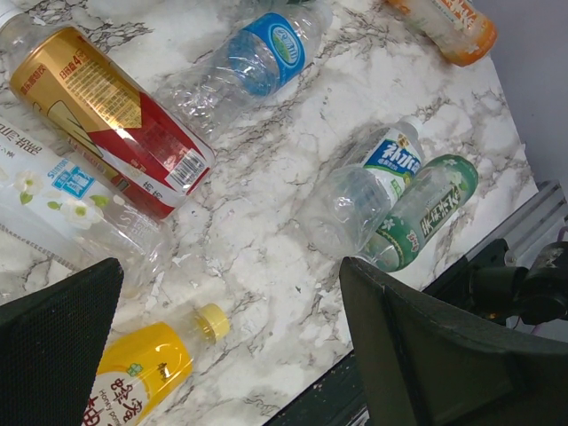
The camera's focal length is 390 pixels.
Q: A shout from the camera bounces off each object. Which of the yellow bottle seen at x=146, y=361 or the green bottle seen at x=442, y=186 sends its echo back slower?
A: The green bottle
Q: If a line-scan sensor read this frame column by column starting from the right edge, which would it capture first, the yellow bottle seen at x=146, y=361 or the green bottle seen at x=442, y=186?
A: The green bottle
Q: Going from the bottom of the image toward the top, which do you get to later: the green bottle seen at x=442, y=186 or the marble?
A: The marble
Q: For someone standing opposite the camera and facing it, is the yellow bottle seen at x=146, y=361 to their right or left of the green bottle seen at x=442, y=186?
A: Right
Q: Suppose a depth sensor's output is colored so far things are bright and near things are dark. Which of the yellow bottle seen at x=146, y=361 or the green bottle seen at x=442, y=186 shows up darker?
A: The yellow bottle
